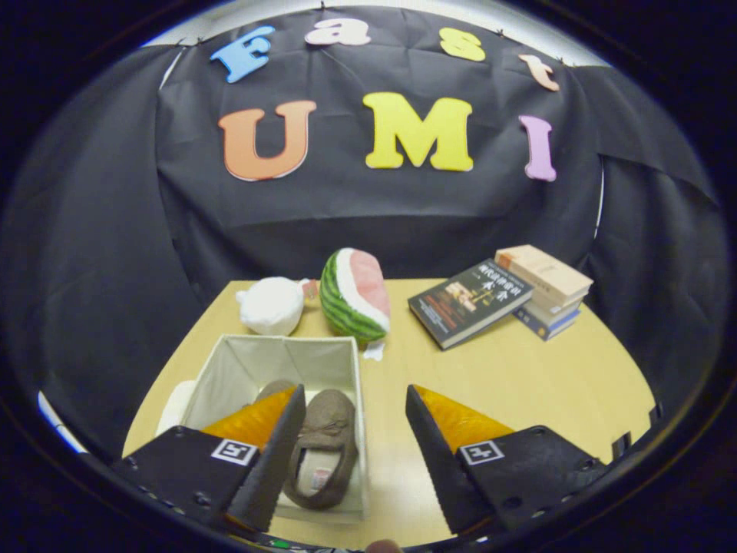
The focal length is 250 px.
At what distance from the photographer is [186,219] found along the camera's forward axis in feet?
2.270

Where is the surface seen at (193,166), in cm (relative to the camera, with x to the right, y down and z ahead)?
(-60.0, -43.9, 60.1)

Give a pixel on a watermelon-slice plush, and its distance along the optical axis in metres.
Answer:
[355, 296], 0.469 metres

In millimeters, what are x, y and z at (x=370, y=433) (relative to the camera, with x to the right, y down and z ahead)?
(4, 274, 303)

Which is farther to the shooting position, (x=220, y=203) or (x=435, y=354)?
(x=220, y=203)

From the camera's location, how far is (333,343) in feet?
0.998

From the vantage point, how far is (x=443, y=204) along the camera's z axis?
74.0 centimetres

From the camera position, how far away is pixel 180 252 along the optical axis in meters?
0.719

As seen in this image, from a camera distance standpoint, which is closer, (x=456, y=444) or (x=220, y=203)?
(x=456, y=444)

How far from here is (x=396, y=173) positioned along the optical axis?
697 millimetres

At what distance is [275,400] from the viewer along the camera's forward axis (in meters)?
0.118

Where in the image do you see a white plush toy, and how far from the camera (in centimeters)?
(270, 304), 46.6 centimeters

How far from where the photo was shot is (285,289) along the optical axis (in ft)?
1.658

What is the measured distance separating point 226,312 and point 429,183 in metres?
0.755

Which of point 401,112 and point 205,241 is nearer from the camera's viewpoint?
point 401,112

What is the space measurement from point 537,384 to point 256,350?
507mm

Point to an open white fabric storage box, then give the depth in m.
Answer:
(234, 367), 0.314 m

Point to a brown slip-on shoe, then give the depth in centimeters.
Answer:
[325, 448], 24.8 centimeters

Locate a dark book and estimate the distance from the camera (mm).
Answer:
[470,301], 517 mm

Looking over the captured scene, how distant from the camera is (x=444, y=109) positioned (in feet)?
1.927

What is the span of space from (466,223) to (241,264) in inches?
31.29

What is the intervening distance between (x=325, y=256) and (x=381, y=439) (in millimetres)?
638
